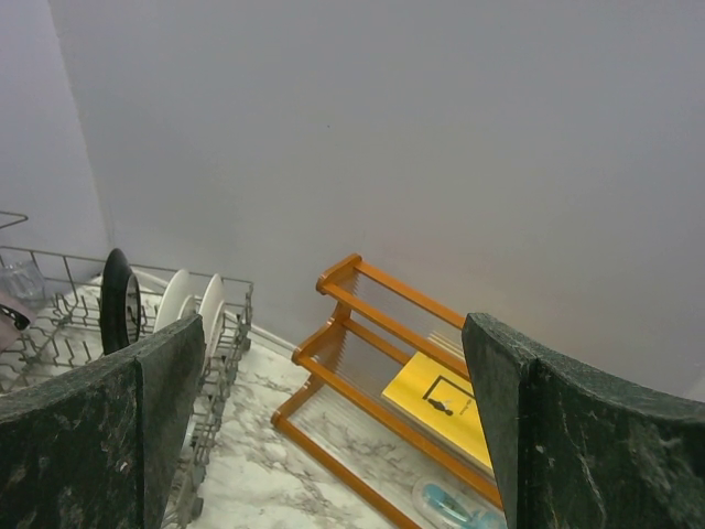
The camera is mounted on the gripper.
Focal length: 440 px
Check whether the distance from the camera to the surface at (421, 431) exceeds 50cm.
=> yep
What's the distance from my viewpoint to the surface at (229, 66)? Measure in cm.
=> Approximately 69.7cm.
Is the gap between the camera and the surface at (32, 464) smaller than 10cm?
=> yep
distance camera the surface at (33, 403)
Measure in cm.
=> It's about 7.5cm away.
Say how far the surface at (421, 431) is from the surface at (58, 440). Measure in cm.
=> My estimate is 65.1cm.
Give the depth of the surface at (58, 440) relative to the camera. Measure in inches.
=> Estimated at 2.9in.
